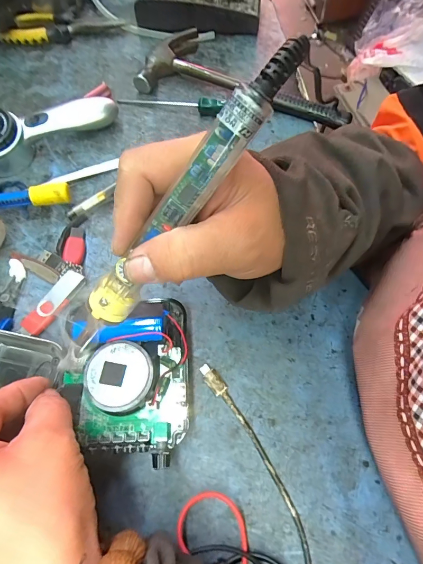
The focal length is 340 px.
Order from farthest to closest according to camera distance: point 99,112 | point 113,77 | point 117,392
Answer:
1. point 113,77
2. point 99,112
3. point 117,392

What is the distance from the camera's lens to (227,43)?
44.8 cm

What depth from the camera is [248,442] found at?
0.258 metres

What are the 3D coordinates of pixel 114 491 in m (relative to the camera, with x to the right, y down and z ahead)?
(-0.071, 0.153, 0.248)

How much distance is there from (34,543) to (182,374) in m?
0.131

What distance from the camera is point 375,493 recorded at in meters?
0.243

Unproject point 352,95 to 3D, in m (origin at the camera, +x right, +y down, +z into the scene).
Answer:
(0.524, -0.693, 1.268)

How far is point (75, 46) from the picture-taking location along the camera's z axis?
17.74 inches

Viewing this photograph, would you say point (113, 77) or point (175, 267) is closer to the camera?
point (175, 267)

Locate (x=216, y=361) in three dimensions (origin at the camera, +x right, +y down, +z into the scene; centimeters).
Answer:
(0.4, 6.6, 28.3)

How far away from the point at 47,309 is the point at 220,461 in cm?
18.6

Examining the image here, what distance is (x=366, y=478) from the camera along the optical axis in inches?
9.76

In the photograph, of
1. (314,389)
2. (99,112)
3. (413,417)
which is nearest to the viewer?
(413,417)

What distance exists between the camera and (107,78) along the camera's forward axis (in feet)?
1.388

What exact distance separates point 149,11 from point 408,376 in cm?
50.8

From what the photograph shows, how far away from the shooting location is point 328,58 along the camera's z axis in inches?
65.77

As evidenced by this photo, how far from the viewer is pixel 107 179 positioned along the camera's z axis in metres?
0.357

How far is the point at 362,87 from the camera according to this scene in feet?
4.077

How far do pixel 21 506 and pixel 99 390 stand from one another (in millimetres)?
88

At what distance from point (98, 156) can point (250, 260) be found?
0.267 metres

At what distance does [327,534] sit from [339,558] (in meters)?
0.015

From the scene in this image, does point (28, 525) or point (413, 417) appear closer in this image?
point (28, 525)

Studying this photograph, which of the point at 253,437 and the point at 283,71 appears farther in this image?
the point at 253,437
